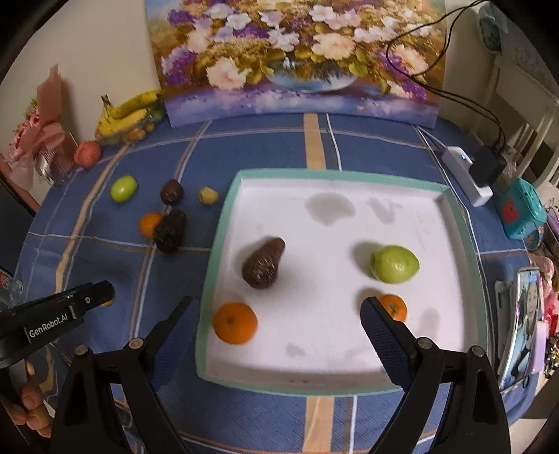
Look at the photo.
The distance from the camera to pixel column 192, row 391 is 15.9 cm.
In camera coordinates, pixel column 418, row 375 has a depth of 4.9 cm.
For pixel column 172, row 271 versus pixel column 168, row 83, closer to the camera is pixel column 172, row 271.
